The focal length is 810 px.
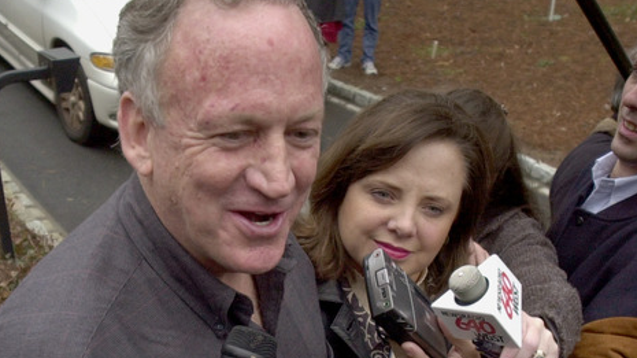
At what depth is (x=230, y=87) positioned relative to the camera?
1482 mm

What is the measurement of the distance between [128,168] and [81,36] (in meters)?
1.17

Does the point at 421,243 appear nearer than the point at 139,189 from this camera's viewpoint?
No

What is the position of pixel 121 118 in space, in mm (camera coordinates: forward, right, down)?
(1634, -381, -116)

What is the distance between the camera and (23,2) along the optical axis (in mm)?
8176

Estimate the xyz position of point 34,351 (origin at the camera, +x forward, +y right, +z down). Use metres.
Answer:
(1.35, -0.46, 0.28)

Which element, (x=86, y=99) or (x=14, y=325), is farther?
(x=86, y=99)

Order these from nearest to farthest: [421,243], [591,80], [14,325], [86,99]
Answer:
[14,325] < [421,243] < [86,99] < [591,80]

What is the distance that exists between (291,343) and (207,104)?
0.62m

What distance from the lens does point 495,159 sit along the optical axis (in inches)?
97.7

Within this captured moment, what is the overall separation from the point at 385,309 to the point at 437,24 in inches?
444

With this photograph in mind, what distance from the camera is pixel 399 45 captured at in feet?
36.5

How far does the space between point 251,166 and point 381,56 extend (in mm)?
9266

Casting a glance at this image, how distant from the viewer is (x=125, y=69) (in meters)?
1.61

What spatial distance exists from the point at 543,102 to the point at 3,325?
8063 mm

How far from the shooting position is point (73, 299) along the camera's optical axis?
1.44m

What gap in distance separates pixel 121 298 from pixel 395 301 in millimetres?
500

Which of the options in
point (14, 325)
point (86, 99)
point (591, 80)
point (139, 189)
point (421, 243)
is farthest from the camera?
point (591, 80)

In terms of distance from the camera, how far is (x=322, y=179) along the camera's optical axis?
2.25 metres

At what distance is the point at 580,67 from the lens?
9.97 m

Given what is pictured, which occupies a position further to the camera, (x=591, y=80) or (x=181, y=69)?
(x=591, y=80)

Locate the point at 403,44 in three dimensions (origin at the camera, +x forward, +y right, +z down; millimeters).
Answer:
(11187, 1172, -1839)

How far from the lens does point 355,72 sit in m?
9.95
